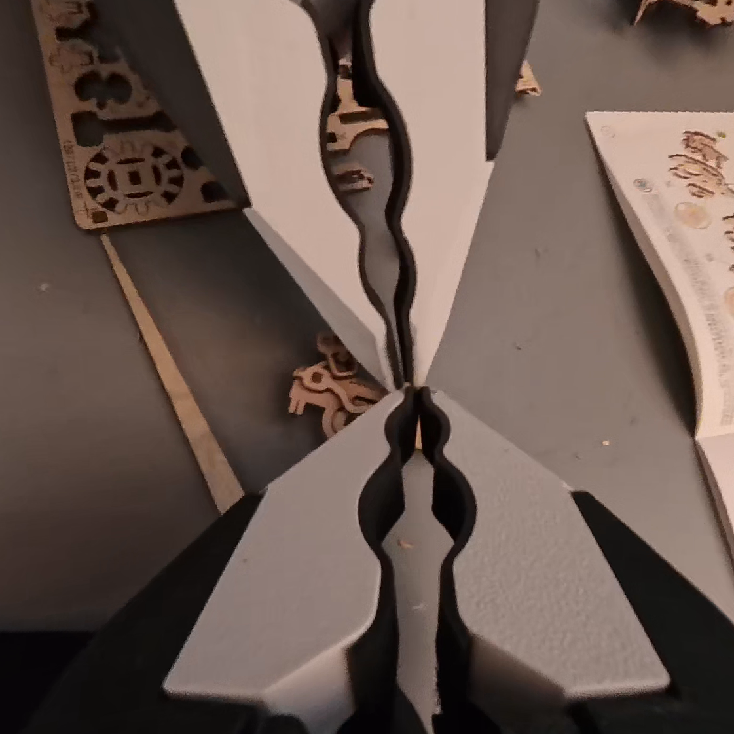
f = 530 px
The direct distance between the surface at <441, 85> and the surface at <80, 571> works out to 15.4 centimeters.
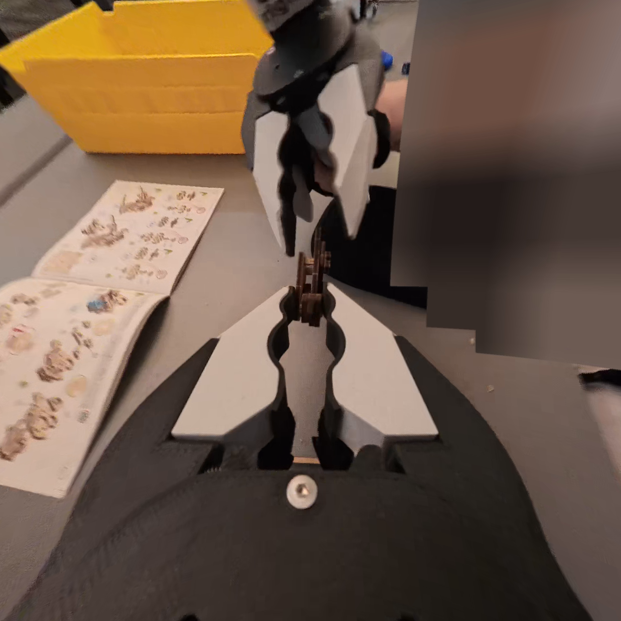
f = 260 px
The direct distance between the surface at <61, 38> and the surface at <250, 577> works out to 57.8 centimeters.
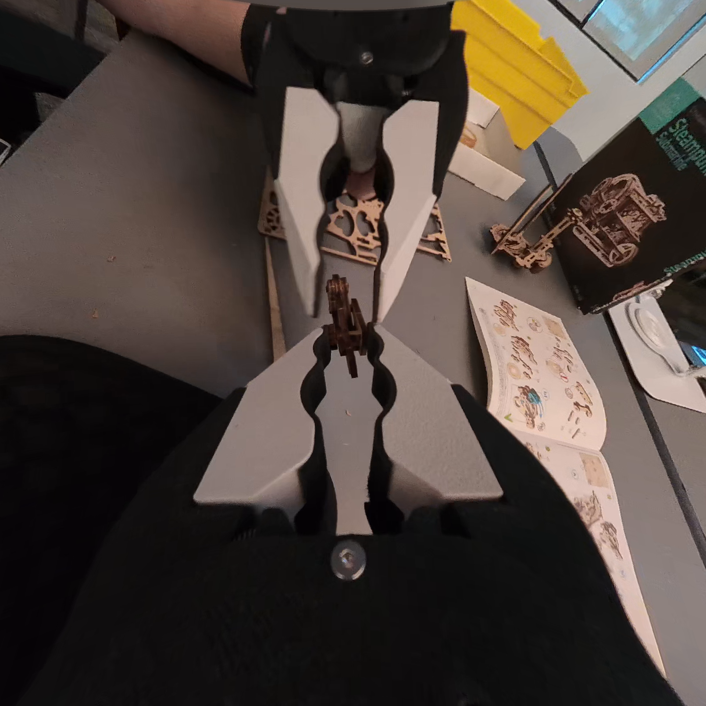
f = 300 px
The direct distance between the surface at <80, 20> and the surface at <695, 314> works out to 463.6 centimeters.
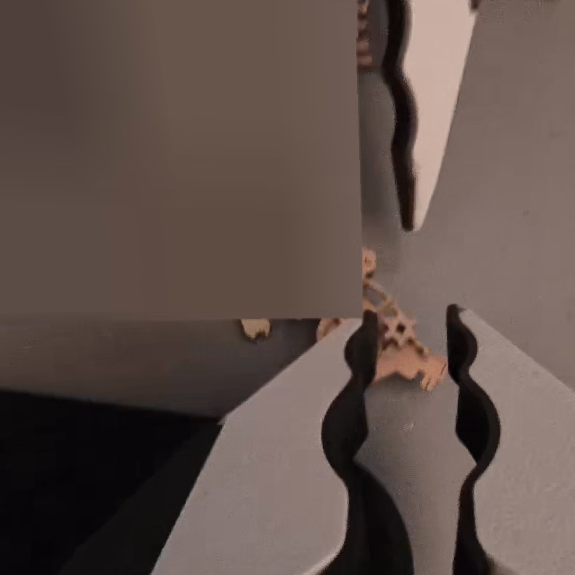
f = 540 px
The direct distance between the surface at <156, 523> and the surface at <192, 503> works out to 0.5 centimeters.
